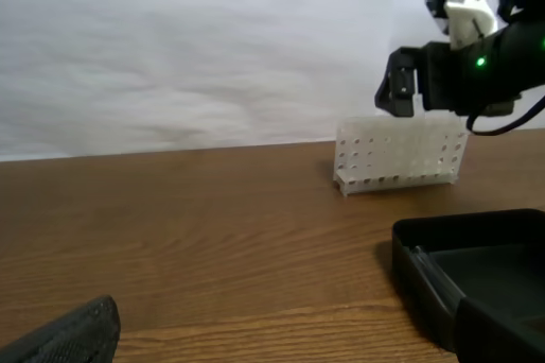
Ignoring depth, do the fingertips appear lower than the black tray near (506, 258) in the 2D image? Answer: Yes.
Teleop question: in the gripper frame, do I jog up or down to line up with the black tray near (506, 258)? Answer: It's down.
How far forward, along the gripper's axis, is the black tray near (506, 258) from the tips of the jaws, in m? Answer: 0.241 metres more.
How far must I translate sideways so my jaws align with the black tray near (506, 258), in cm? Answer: I'd say 22.5 centimetres to the right.
